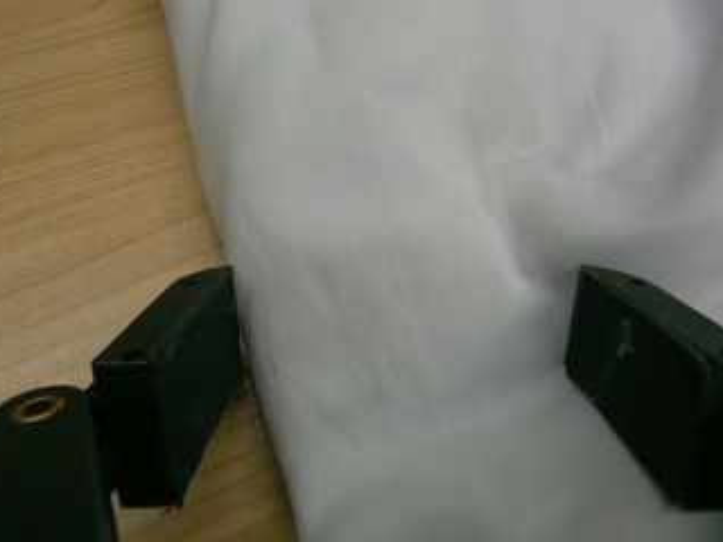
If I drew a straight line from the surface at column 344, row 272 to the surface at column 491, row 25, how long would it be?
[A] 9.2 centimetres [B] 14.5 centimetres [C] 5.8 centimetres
[A]
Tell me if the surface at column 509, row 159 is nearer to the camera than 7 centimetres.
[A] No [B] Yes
[A]
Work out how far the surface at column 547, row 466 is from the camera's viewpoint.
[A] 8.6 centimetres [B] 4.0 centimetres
[A]
